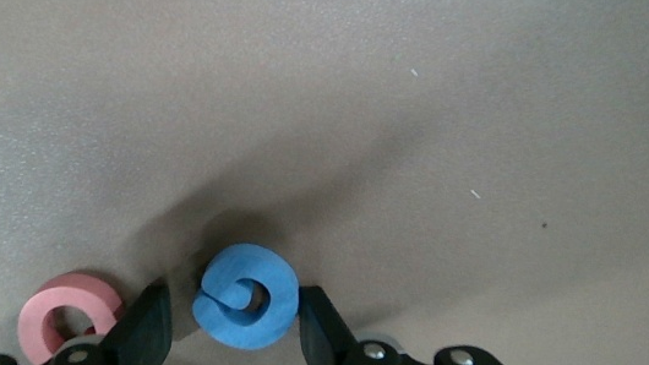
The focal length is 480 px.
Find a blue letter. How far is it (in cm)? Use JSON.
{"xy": [247, 298], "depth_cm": 14.5}
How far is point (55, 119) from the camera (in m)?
0.144
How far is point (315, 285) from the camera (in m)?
0.151
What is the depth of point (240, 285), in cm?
14.4
